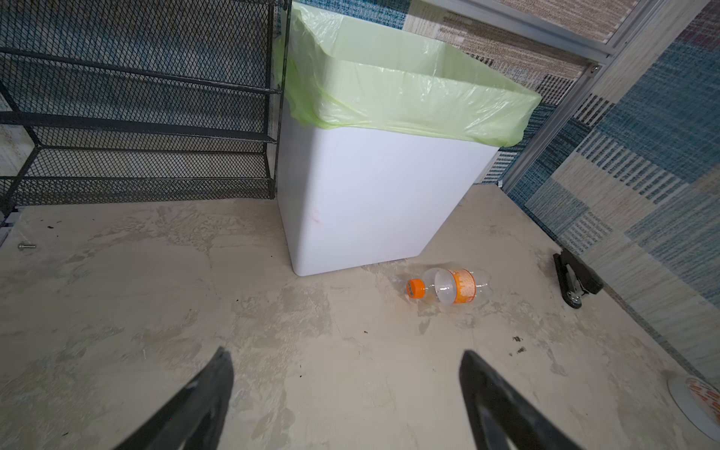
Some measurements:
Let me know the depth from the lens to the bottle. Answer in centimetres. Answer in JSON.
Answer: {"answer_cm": 42.7}
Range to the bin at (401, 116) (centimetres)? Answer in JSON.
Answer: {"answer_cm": 25.7}
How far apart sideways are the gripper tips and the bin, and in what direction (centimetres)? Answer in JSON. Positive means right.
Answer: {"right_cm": 6.0}
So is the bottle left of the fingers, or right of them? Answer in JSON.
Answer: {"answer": "right"}
